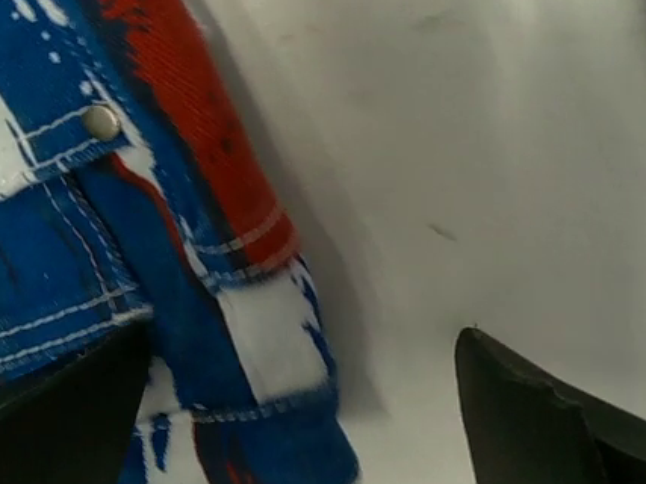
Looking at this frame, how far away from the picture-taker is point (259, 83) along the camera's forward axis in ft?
0.42

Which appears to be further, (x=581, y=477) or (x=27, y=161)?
(x=27, y=161)

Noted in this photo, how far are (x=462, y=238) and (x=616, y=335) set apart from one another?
4.9 centimetres

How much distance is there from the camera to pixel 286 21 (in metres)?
0.12

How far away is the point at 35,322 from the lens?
0.462 ft

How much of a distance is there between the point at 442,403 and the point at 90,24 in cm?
13.0

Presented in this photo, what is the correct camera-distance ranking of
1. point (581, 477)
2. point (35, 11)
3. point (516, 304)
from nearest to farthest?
1. point (581, 477)
2. point (35, 11)
3. point (516, 304)

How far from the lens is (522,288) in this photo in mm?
145

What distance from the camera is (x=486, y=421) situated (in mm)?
122

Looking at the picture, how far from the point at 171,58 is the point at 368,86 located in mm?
40

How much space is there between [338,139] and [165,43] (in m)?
0.04

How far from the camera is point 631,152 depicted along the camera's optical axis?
0.12 metres

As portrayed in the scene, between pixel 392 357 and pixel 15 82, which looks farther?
pixel 392 357

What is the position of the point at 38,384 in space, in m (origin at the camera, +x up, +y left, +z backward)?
(-0.024, 0.048, -0.098)

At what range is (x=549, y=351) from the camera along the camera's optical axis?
154 millimetres

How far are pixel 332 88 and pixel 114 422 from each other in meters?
0.09

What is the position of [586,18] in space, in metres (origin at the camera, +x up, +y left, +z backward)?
(0.042, -0.050, -0.114)

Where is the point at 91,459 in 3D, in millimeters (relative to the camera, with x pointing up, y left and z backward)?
(-43, 46, -114)

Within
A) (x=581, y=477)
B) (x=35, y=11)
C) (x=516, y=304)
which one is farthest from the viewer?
(x=516, y=304)

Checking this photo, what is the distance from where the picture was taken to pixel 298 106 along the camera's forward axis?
0.13 meters

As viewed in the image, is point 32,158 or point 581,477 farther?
point 32,158

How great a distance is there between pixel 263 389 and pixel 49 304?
0.182 ft

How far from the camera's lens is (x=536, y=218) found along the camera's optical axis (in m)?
0.14
